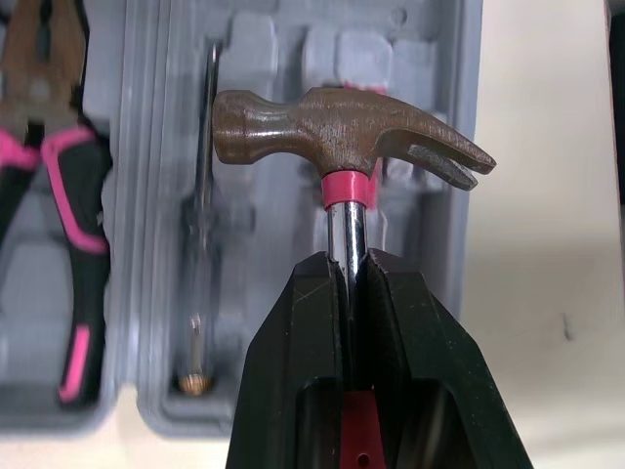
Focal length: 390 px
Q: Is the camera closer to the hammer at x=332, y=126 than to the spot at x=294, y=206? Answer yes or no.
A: Yes.
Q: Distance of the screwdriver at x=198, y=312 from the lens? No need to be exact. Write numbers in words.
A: Fifteen centimetres.
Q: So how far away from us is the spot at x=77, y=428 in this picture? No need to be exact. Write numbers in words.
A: Fourteen centimetres.
